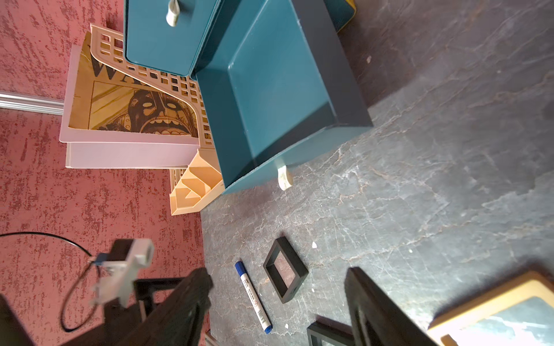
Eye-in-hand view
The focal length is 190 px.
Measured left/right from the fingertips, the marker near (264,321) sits 0.018 m to the left.
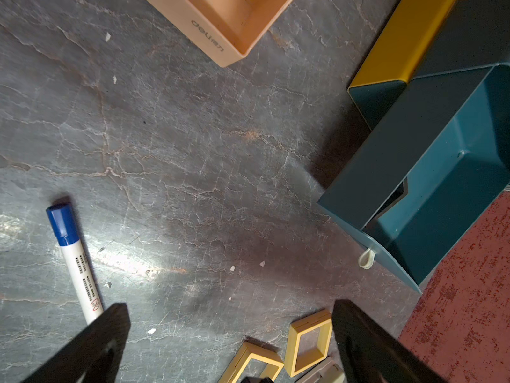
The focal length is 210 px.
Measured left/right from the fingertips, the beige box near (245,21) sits 0.014 m to the right.
